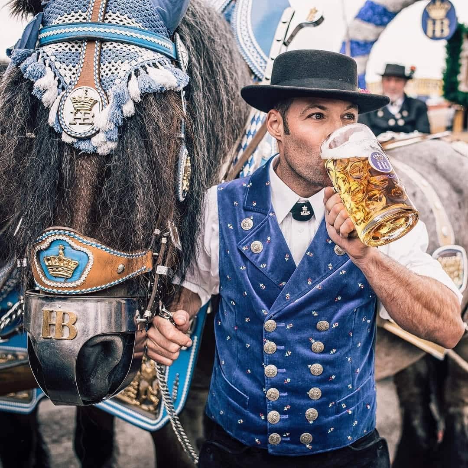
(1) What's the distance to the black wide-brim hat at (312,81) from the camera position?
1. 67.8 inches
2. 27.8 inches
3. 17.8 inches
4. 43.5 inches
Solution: 1.
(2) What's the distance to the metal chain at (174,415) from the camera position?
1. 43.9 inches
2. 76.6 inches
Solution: 2.
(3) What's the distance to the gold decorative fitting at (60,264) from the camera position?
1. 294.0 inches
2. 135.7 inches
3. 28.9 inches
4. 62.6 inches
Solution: 4.
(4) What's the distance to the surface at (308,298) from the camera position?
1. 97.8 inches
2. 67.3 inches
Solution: 2.
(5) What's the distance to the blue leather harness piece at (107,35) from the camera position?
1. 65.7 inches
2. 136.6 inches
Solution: 1.
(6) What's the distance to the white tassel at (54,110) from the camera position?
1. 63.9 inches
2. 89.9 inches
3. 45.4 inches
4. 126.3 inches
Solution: 1.
